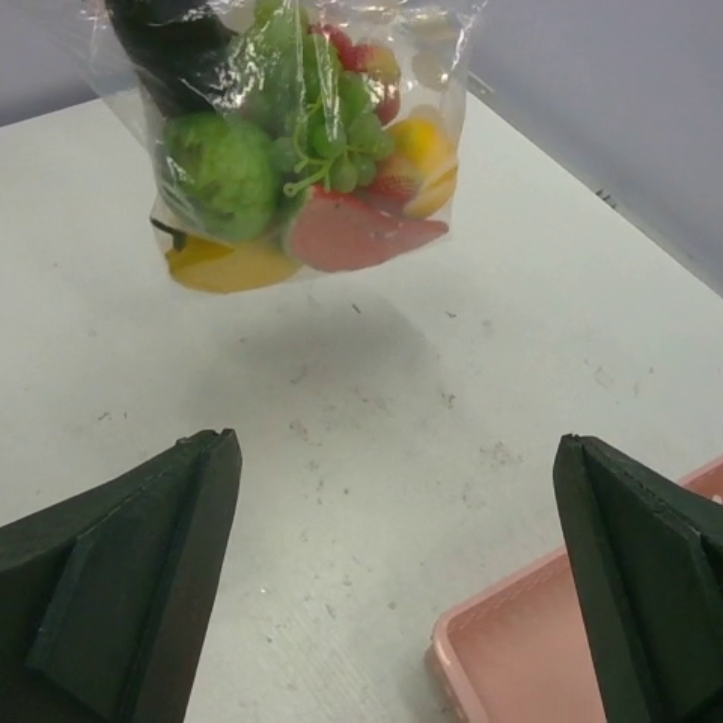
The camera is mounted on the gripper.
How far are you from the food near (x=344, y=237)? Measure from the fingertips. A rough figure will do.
about 30 cm
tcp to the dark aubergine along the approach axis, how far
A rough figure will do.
about 24 cm
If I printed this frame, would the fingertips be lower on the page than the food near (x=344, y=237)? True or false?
true
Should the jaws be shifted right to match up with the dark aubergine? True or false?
false
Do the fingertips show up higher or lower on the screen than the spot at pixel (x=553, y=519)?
higher
